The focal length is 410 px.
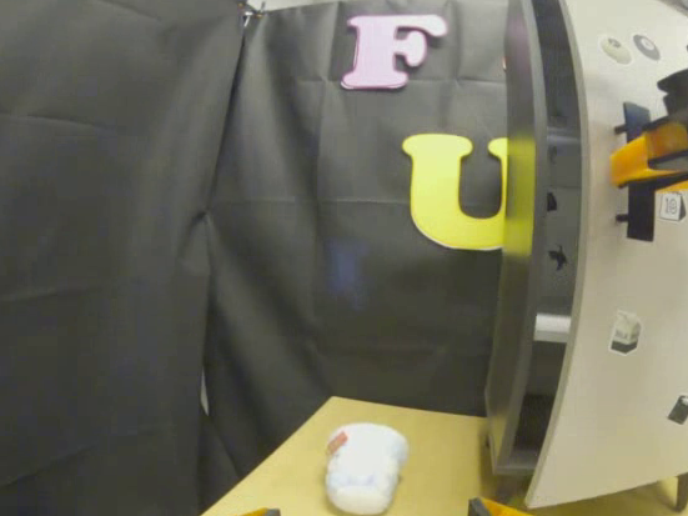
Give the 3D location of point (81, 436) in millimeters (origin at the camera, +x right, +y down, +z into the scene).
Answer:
(-554, 384, 611)

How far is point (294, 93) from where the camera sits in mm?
1004

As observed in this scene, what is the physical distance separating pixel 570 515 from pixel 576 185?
2.156 feet

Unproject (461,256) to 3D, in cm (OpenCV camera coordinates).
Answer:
(25.8, -0.7, 85.3)

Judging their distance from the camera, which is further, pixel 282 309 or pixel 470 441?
pixel 282 309

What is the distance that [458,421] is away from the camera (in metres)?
0.789

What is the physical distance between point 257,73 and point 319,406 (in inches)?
41.14

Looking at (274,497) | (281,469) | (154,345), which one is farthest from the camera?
(154,345)

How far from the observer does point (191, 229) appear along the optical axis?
932mm

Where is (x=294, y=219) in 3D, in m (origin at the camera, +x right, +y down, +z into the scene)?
(-0.121, -0.108, 0.959)

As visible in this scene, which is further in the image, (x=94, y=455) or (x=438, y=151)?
(x=438, y=151)

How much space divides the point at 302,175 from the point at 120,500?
98.7 centimetres

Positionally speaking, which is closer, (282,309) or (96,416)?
(96,416)

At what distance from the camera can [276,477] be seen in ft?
1.839

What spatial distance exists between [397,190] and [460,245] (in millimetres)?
205

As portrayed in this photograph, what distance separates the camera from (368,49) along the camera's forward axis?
98.2 cm

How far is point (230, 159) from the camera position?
99.4 centimetres

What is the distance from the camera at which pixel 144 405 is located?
0.750m

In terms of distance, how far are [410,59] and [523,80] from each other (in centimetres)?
61.1

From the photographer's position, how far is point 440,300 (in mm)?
865

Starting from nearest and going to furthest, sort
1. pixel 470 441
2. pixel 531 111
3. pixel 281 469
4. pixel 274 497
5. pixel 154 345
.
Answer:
pixel 531 111
pixel 274 497
pixel 281 469
pixel 470 441
pixel 154 345

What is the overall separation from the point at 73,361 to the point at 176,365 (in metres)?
0.261

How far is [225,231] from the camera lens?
986mm
